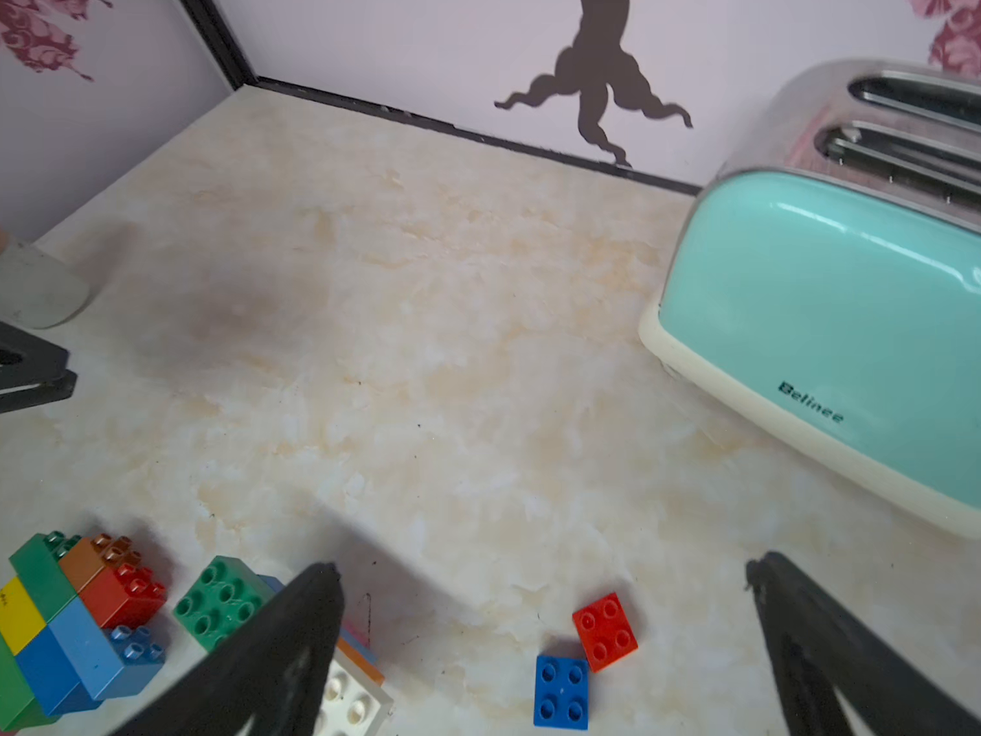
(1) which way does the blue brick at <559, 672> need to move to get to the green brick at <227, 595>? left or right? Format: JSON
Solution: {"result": "left"}
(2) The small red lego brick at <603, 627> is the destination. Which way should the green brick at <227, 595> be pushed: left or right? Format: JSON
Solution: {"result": "right"}
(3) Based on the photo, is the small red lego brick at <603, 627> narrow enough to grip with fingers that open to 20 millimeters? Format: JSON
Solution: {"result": false}
